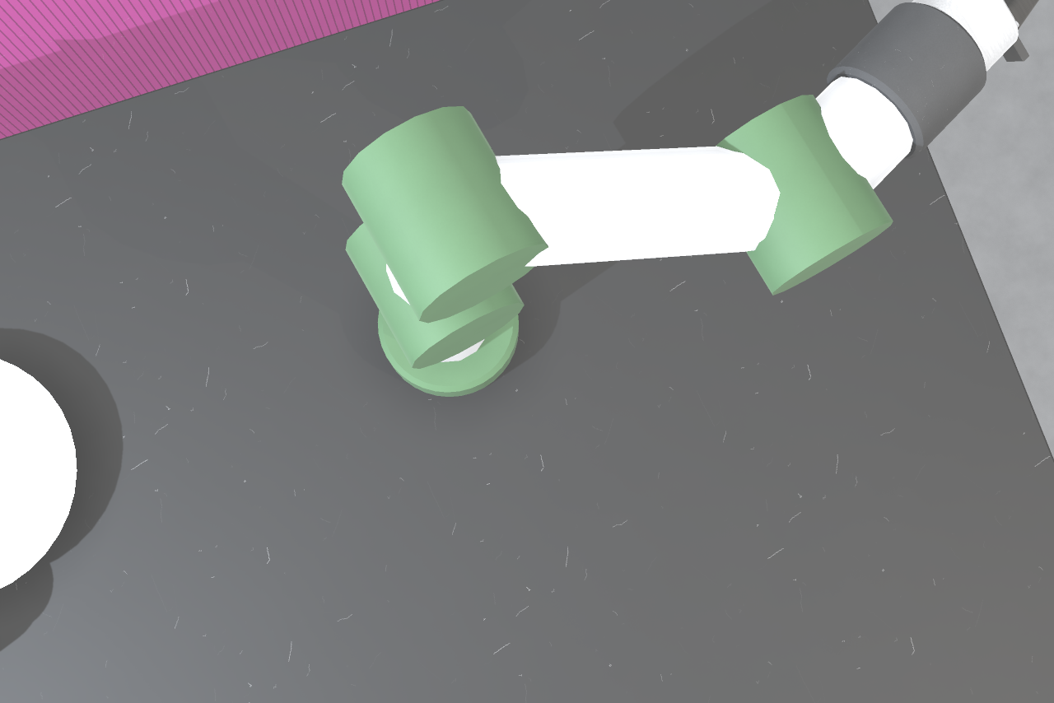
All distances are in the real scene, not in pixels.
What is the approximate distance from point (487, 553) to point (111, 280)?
14.33 inches

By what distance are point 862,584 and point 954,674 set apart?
0.307 feet

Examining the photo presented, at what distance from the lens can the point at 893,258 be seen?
1.015 meters

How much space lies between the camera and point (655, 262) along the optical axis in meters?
1.013

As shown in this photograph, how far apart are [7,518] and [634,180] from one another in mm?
571

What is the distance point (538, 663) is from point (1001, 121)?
132.8cm

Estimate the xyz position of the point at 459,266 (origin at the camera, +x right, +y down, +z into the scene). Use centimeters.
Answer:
(-3.5, -4.4, 65.9)

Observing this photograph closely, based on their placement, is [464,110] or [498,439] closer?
[464,110]

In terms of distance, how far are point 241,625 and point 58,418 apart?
20.7 cm

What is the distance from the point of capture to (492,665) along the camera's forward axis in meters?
0.962

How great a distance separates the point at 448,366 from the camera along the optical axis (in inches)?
37.94

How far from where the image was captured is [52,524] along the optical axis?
3.131 ft

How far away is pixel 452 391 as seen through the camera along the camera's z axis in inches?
37.97

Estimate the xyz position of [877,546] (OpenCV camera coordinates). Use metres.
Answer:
(0.267, 0.148, 0.978)

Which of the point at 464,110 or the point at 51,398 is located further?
the point at 51,398

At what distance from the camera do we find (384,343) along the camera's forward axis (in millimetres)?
968

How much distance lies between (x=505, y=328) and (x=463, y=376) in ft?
0.159

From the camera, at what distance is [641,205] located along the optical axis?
702 millimetres

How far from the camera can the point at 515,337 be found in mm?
971

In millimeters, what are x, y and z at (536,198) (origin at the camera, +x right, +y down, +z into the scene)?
(5, -82, 686)
